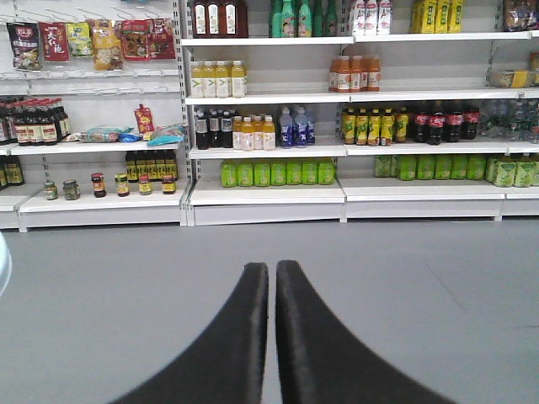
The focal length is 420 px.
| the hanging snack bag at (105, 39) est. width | 6.0 in. |
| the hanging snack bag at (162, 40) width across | 5.2 in. |
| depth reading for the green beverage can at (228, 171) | 96.3 in. |
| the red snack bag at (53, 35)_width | 5.2 in. |
